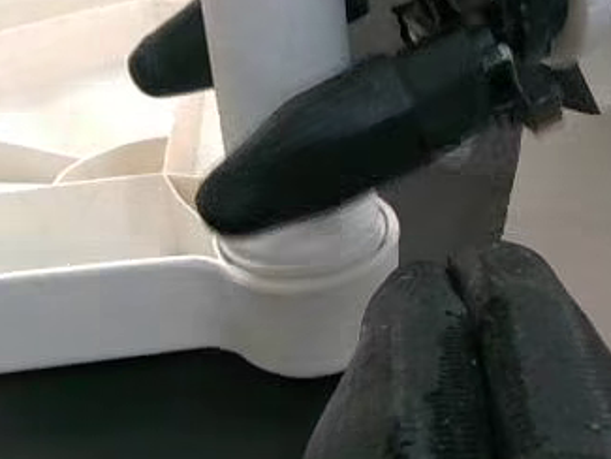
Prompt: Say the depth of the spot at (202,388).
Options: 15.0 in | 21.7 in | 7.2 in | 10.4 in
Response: 10.4 in

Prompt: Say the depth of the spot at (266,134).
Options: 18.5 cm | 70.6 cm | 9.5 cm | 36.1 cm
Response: 18.5 cm

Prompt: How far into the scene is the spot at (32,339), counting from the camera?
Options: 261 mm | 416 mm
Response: 261 mm

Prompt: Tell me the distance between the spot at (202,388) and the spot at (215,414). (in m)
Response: 0.013 m

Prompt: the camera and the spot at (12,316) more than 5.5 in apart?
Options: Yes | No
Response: Yes

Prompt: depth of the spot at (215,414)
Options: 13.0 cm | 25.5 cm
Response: 25.5 cm

